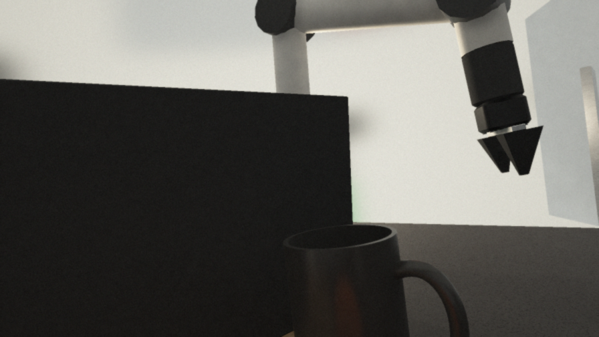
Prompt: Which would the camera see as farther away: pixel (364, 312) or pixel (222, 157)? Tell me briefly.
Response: Pixel (222, 157) lies farther out.

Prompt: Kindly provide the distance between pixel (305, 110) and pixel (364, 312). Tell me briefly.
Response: 0.20 m

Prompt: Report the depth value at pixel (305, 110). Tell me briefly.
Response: Maybe 0.34 m.

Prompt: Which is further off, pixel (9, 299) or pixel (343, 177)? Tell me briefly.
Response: I'd go with pixel (343, 177).

